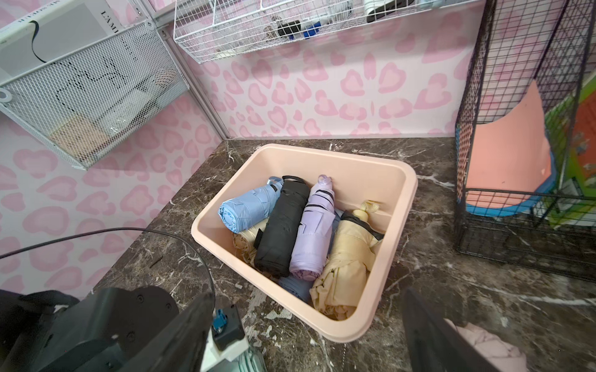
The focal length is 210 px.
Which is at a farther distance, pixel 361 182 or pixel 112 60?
pixel 112 60

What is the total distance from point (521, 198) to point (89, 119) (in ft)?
2.672

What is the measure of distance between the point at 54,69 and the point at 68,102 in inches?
2.19

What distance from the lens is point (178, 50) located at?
684mm

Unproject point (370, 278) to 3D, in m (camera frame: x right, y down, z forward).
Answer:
(0.072, 0.082, 0.200)

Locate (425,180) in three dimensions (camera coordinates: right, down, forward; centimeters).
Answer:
(26.2, -1.1, 42.1)

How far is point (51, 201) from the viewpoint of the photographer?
504mm

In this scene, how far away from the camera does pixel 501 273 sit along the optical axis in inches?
11.33

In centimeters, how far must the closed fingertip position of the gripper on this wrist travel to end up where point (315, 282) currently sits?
21.8

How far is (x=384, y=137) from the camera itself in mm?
548

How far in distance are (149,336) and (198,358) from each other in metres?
0.103

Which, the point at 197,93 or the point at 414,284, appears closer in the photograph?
the point at 414,284

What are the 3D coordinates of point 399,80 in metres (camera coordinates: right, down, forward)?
(0.237, -0.228, 0.477)

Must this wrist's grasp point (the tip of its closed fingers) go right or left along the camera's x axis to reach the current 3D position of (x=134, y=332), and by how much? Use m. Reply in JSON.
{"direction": "left", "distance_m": 0.121}

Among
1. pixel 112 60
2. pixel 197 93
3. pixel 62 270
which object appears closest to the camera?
pixel 112 60

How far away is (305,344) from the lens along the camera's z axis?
1.024 ft

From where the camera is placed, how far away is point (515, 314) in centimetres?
25.8

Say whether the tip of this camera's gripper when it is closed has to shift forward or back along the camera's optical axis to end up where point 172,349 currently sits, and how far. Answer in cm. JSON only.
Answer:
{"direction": "back", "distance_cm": 2.4}

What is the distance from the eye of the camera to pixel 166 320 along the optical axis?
0.550ft

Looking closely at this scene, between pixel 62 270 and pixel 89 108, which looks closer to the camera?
pixel 89 108

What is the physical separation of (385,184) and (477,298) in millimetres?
184

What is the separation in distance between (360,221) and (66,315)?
0.344m

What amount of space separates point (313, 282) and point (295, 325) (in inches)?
3.34

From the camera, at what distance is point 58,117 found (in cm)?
42.3

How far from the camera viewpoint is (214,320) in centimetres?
24.8

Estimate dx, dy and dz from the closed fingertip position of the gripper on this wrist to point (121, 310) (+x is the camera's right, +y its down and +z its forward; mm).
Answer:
(-129, 31, 54)

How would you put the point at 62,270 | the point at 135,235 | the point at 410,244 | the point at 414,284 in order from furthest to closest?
the point at 135,235, the point at 62,270, the point at 410,244, the point at 414,284
